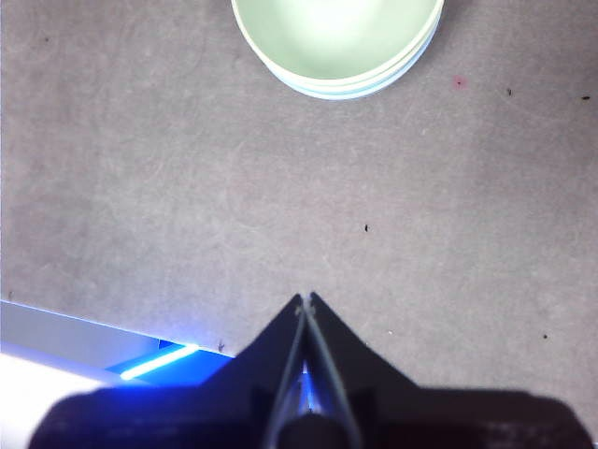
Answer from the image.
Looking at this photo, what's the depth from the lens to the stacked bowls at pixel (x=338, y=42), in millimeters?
337 millimeters
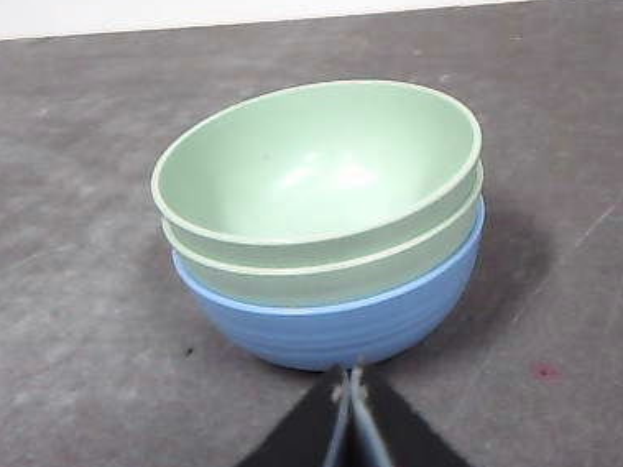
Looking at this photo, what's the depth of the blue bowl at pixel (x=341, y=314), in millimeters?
268 millimeters
